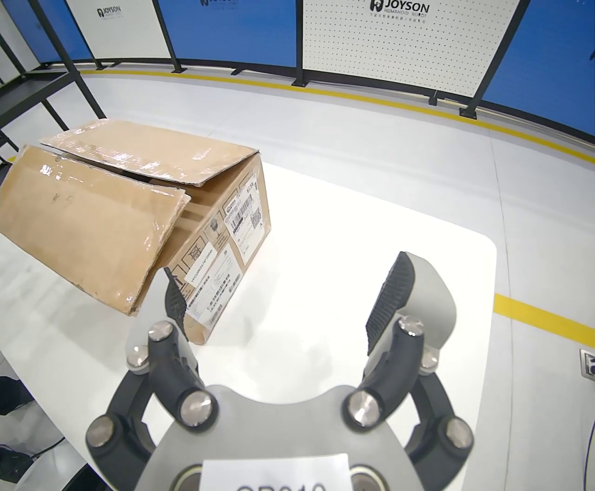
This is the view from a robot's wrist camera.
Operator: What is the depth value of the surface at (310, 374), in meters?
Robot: 0.292 m
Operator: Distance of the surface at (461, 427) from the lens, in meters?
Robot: 0.063 m
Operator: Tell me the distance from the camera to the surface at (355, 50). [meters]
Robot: 1.752 m
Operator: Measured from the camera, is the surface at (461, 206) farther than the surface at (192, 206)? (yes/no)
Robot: yes
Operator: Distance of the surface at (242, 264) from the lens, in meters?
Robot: 0.357 m
